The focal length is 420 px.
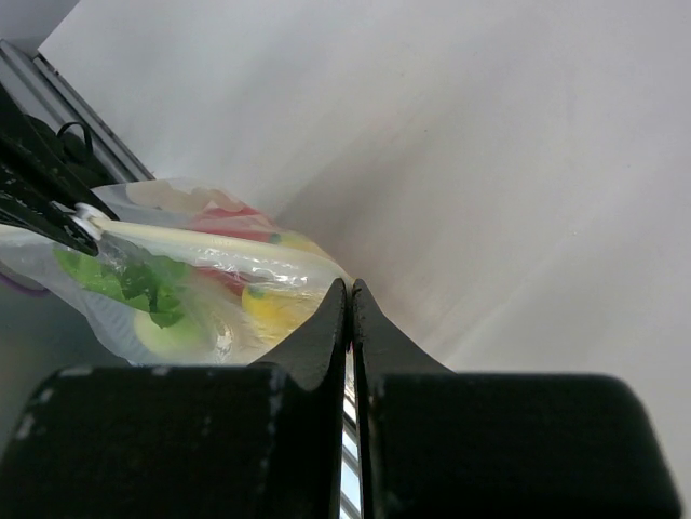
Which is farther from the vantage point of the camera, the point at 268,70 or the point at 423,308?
the point at 268,70

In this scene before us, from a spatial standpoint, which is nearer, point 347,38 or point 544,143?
point 544,143

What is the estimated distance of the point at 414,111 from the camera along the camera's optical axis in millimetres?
433

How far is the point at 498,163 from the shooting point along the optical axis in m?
0.400

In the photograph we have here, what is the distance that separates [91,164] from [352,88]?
32.5 cm

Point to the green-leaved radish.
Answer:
[140, 288]

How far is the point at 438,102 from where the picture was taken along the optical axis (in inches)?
16.83

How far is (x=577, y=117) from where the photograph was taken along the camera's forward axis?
1.274 feet

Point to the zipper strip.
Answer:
(205, 242)

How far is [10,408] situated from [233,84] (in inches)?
17.80

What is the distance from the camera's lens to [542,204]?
15.06 inches

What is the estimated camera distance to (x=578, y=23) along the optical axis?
1.327ft

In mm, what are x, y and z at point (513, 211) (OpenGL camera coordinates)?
(150, 46, -388)

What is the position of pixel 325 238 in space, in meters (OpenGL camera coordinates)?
(-0.025, 0.024, -0.431)

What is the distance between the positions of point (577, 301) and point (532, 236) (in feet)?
0.220

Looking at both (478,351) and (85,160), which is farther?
(85,160)

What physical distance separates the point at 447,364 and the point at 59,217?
1.019 ft

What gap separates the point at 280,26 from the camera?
495 millimetres

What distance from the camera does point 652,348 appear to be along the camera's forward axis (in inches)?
13.35
